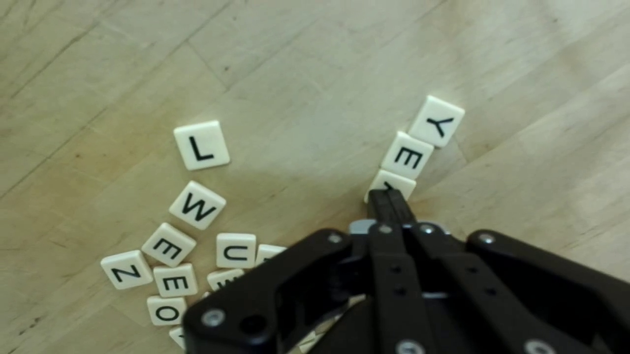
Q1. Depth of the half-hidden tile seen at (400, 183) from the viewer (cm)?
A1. 17.2 cm

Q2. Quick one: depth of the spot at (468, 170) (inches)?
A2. 6.8 in

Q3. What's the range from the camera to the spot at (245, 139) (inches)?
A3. 6.1 in

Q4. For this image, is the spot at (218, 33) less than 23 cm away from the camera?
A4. yes

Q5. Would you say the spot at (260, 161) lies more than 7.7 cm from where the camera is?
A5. yes

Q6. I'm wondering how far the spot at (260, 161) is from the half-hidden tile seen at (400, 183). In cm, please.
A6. 6.7 cm

